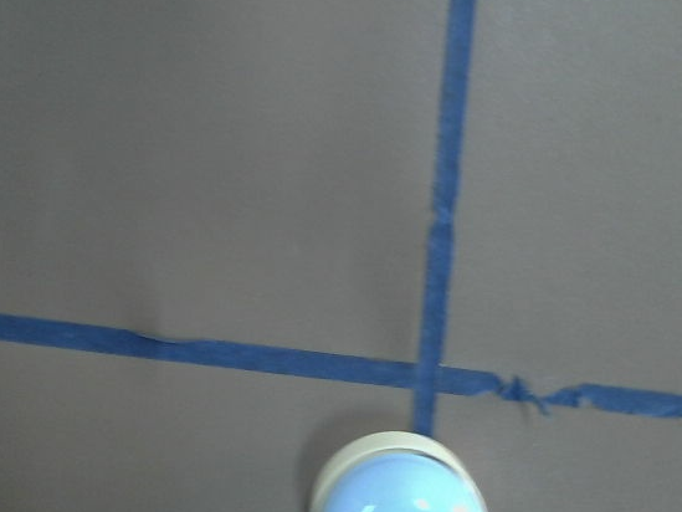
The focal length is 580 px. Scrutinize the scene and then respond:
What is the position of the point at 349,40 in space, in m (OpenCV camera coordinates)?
(0.003, -0.086, 0.229)

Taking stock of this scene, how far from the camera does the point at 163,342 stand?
0.747ft

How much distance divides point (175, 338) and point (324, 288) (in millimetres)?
62

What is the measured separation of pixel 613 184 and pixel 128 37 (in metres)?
0.199

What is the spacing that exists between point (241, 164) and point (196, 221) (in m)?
0.029

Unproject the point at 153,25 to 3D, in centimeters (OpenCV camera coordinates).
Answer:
(-7.5, -9.2, 23.0)

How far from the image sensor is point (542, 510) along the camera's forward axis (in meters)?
0.231

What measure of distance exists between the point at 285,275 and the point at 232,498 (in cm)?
9.2

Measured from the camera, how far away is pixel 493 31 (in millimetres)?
225

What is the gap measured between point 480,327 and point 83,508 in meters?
0.173

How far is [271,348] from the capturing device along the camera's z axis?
228 millimetres

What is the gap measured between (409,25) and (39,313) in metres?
0.185

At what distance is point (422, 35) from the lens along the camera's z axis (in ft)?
0.746

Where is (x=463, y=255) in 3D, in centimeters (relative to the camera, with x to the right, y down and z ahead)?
(4.8, 0.0, 22.7)

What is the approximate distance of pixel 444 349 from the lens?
22.8 centimetres

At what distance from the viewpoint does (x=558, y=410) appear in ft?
0.752

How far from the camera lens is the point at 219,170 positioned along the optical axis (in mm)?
229

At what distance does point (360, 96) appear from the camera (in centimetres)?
22.9
